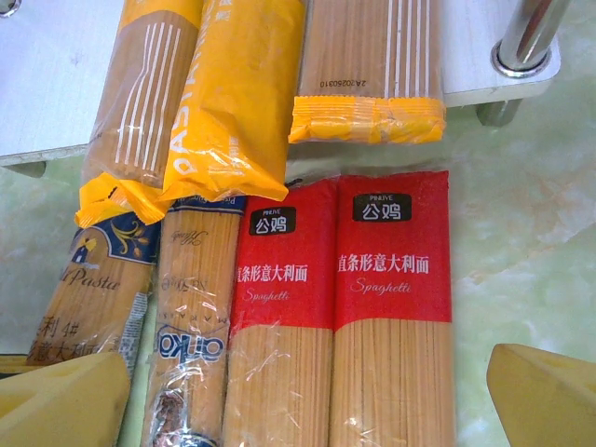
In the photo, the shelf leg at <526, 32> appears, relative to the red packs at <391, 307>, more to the right.
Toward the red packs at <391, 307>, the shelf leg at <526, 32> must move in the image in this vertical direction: down.
